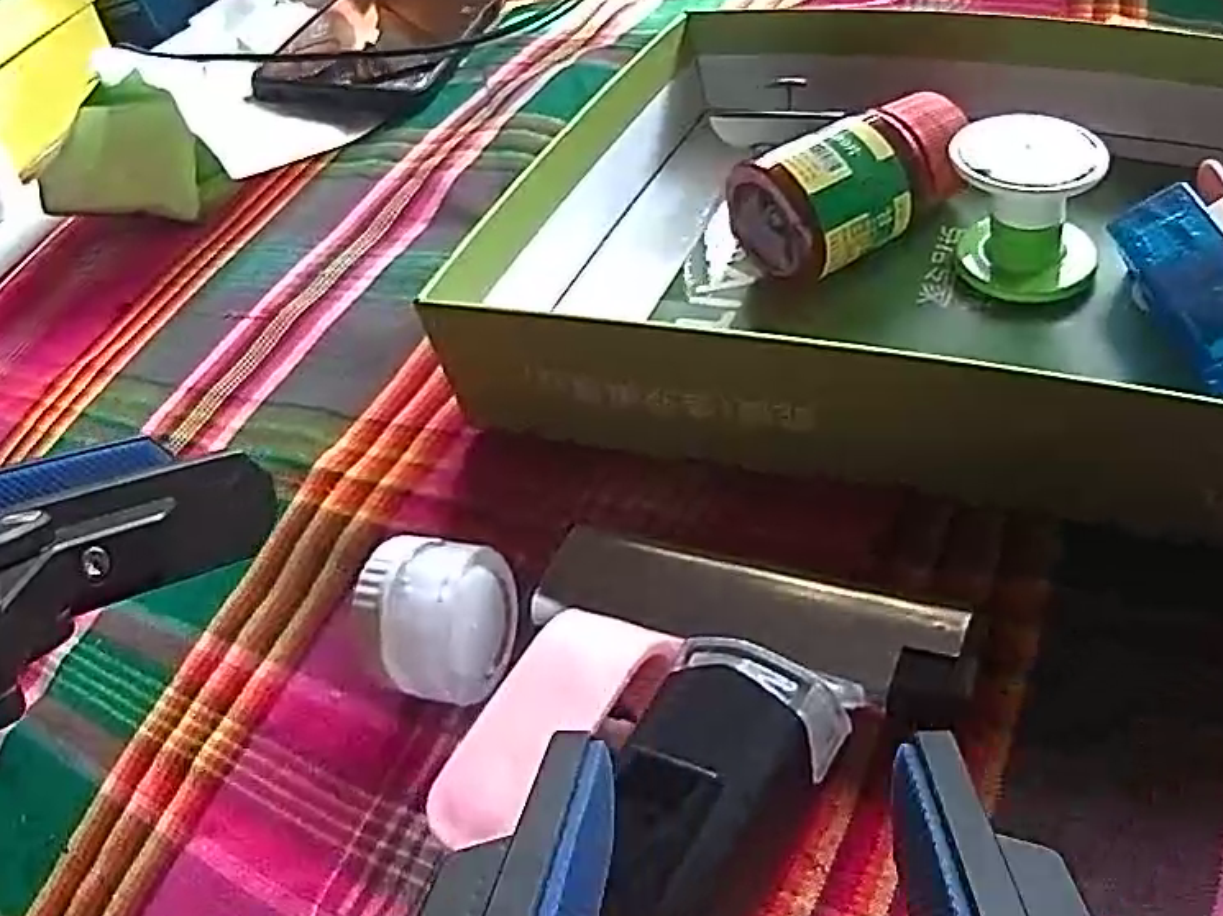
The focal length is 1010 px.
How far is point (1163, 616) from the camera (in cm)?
16.1
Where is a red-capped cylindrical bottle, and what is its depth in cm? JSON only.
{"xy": [841, 187], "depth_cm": 21.0}
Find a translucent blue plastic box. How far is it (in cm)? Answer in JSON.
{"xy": [1210, 284], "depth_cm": 18.5}
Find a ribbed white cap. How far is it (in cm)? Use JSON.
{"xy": [437, 614], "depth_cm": 15.7}
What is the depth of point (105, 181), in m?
0.32
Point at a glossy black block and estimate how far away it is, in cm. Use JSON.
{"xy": [718, 770], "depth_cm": 13.3}
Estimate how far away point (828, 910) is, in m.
0.14
